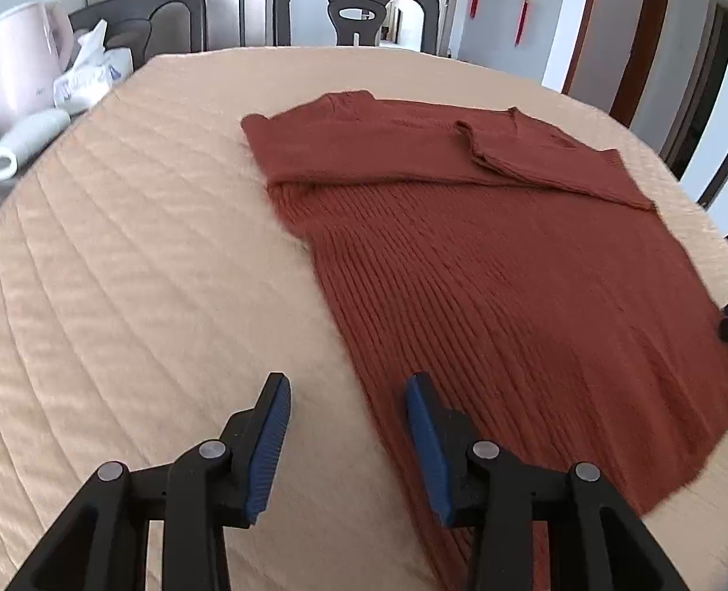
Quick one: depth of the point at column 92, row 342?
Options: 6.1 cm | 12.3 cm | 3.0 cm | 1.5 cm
12.3 cm
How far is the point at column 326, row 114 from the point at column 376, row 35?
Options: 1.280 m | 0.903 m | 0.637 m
0.637 m
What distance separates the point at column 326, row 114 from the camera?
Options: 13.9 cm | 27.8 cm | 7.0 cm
27.8 cm
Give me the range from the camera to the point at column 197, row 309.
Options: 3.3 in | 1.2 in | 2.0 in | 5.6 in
5.6 in
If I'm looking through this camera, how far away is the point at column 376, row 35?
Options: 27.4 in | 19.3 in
27.4 in
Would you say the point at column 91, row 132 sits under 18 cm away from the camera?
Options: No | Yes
No
